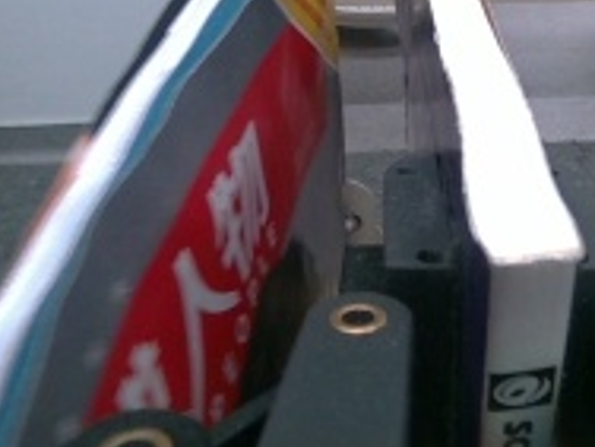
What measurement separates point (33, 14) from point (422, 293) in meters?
1.575

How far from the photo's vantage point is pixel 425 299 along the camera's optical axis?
3.10 inches

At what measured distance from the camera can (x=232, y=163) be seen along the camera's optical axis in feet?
0.450

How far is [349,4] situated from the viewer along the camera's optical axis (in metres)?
1.444

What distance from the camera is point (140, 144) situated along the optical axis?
0.351 ft

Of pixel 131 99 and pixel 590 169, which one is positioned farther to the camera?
pixel 590 169

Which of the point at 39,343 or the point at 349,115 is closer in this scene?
the point at 39,343

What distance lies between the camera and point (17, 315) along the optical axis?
3.37 inches

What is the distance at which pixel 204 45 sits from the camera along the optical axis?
126mm

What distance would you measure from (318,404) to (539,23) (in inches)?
85.79

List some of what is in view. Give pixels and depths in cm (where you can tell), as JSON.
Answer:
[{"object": "red-and-blue colourful book", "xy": [188, 267], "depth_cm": 12.1}, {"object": "dark-spined book", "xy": [482, 185]}]

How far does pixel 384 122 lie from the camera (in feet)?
5.532

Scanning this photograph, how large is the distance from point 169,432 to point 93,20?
5.066 ft

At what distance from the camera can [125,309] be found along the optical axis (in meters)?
0.099

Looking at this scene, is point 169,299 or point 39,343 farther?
point 169,299

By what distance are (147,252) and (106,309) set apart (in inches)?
0.49

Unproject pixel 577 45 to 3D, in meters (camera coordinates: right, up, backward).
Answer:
(0.822, 0.520, -1.898)

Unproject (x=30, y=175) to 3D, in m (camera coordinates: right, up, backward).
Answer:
(-0.600, 0.112, -1.663)
